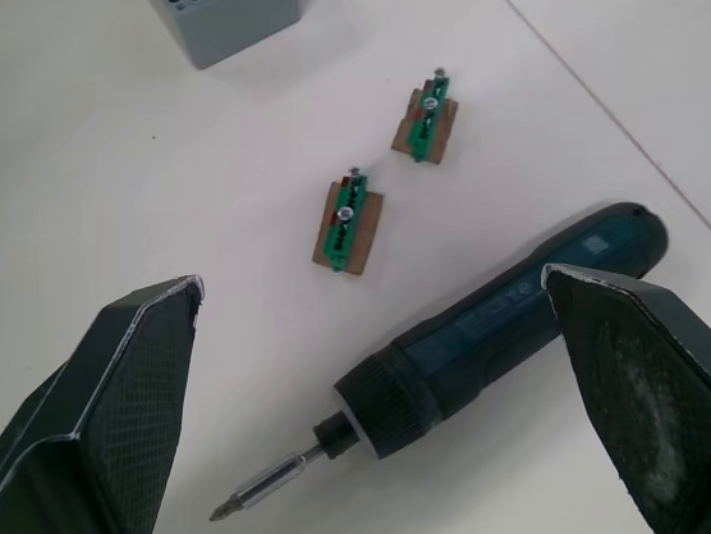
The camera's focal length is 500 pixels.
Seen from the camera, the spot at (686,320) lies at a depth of 7.2 centimeters.
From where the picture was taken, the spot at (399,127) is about 26.4 centimeters away.
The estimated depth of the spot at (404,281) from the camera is 24.1 centimeters.
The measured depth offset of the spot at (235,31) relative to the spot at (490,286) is 5.1 centimeters.
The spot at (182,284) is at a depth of 9.3 centimeters.
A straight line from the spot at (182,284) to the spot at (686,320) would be 8.2 centimeters long.
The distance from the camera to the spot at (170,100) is 26.9 centimeters.
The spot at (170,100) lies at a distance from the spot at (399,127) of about 12.5 centimeters.
